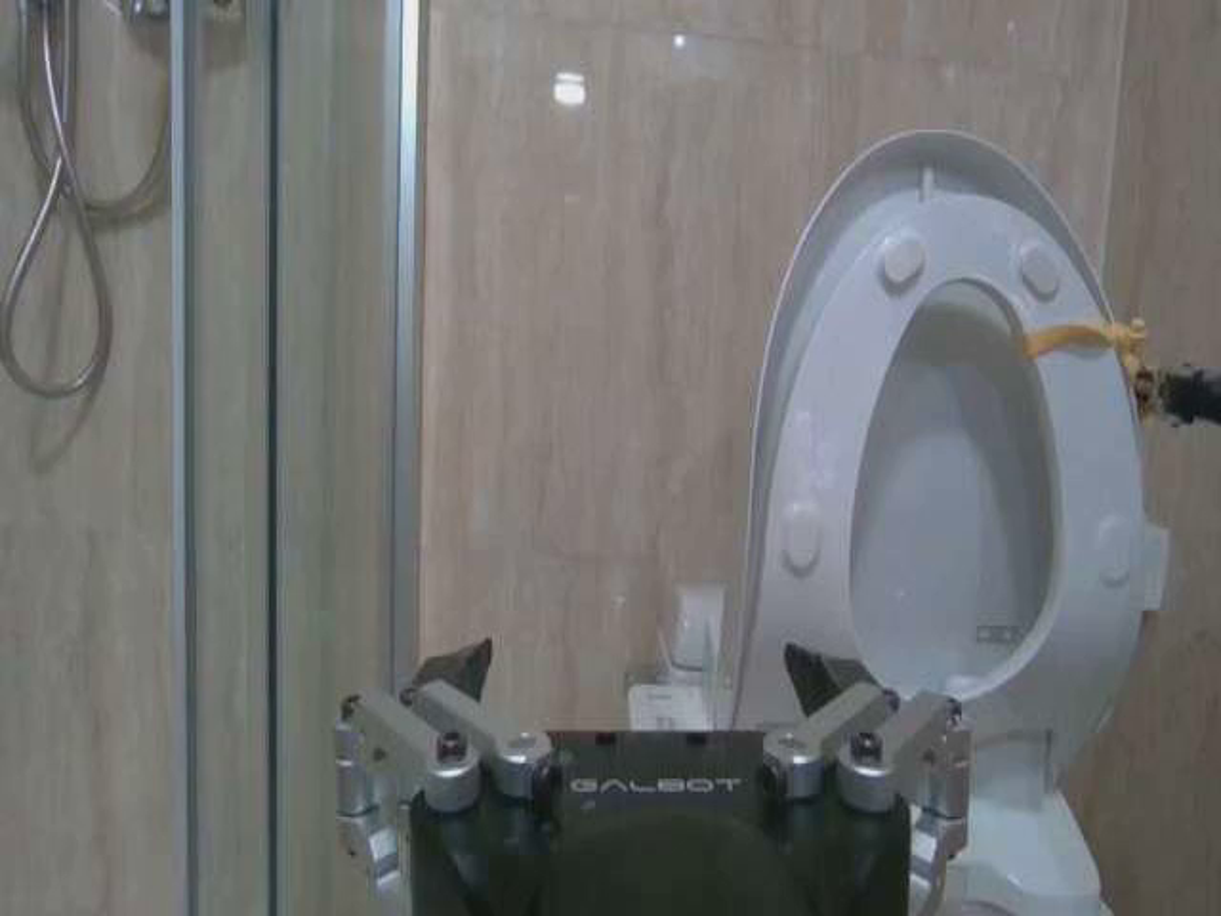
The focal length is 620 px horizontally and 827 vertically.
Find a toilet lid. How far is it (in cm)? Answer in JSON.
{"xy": [947, 514], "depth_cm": 67.6}
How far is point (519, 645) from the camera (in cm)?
87.4
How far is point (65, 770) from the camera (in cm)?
85.5
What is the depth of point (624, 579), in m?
0.895
